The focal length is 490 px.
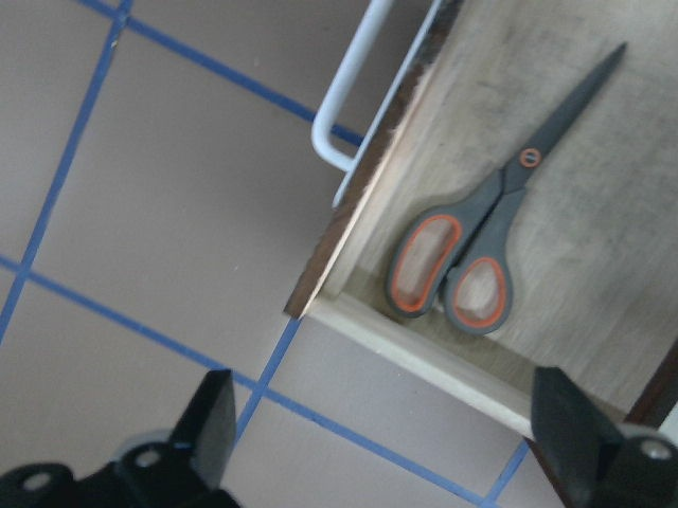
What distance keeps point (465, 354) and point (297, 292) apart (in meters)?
0.137

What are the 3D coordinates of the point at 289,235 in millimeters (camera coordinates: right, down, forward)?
(-45, -15, 414)

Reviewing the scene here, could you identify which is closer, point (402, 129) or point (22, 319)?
point (402, 129)

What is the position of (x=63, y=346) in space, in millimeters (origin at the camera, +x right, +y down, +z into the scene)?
(-246, 82, 428)

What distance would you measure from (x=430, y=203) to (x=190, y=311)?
233mm

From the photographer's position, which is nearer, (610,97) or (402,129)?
(402,129)

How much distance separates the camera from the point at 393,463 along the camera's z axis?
0.429 m

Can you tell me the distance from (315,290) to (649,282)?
0.703 ft

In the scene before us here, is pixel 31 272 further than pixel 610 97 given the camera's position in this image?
Yes

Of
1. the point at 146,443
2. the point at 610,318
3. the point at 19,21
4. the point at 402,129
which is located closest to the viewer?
the point at 146,443

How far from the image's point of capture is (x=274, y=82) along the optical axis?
15.91 inches

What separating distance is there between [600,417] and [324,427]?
1.149 feet

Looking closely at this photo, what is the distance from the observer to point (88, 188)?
1.368 feet

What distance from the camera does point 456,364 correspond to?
12.08 inches

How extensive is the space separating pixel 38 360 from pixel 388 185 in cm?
35.6

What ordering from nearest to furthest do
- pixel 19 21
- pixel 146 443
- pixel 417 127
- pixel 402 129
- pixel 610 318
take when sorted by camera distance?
pixel 146 443 < pixel 402 129 < pixel 417 127 < pixel 610 318 < pixel 19 21

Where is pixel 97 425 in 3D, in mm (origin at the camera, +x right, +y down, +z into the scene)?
(-218, 154, 433)

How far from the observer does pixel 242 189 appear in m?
0.412

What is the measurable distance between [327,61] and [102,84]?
190 millimetres

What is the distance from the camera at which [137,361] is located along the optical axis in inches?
16.82

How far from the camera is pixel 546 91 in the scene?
29.6cm

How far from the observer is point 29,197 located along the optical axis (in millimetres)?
420

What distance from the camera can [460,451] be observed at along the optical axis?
1.399ft
